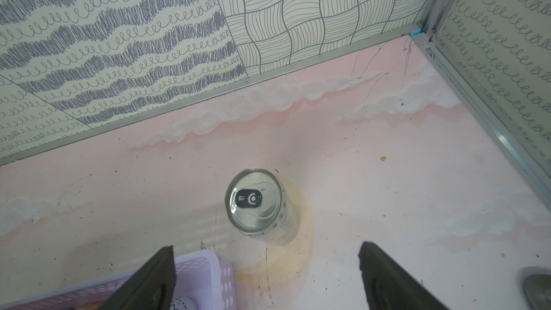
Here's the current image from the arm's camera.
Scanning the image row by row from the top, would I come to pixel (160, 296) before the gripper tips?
No.
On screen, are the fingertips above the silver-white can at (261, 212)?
No.
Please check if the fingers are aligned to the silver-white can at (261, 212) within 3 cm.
No.
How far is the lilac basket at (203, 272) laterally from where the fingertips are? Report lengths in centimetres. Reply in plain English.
The left/right gap between the gripper fingers and the lilac basket at (203, 272) measures 9.1 cm to the left.
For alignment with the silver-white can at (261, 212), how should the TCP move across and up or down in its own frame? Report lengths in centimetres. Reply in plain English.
The sideways and vertical offset from the gripper's axis to the silver-white can at (261, 212) is 0.5 cm to the left and 4.7 cm down.
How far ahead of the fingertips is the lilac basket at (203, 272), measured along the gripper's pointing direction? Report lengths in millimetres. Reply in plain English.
Counting only the direction the gripper points, the lilac basket at (203, 272) is ahead of the jaw tips by 123 mm.
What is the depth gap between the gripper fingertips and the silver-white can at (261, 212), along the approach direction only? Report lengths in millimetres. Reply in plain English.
For the fingertips to be even with the silver-white can at (261, 212), the arm must advance 71 mm.
